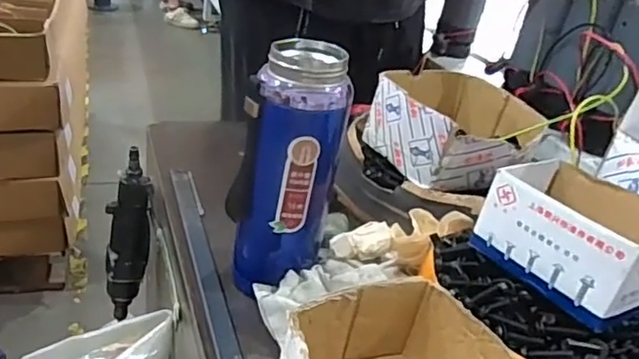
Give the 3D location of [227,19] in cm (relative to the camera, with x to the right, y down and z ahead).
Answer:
(-15.8, -27.6, 100.6)

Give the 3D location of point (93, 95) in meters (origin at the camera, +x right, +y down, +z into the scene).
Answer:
(-1.013, -0.378, 2.549)

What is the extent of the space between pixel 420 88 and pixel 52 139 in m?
0.831

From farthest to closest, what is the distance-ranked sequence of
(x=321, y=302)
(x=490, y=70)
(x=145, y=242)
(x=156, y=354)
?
(x=490, y=70) → (x=145, y=242) → (x=156, y=354) → (x=321, y=302)

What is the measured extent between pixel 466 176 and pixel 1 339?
1.036 meters

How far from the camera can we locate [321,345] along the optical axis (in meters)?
0.455

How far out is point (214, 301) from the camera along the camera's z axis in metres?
0.506

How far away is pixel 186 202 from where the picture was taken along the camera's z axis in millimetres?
638

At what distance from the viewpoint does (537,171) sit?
537mm

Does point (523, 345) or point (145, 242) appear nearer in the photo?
point (523, 345)

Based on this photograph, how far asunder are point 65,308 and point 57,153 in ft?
1.218

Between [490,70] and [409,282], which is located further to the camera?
[490,70]

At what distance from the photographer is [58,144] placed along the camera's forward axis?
4.065 feet

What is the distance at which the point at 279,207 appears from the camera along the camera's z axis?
487 millimetres

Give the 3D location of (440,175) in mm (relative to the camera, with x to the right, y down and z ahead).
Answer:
(121, -4, 630)

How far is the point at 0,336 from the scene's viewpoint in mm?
1176

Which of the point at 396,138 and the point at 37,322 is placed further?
the point at 37,322

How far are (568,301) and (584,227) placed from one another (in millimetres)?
56

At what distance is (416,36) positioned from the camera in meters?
1.085

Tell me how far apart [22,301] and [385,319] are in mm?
1153

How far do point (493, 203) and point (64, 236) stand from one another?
3.625 ft

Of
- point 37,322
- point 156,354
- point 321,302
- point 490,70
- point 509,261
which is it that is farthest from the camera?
point 37,322

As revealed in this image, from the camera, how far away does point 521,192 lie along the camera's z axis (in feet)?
1.523
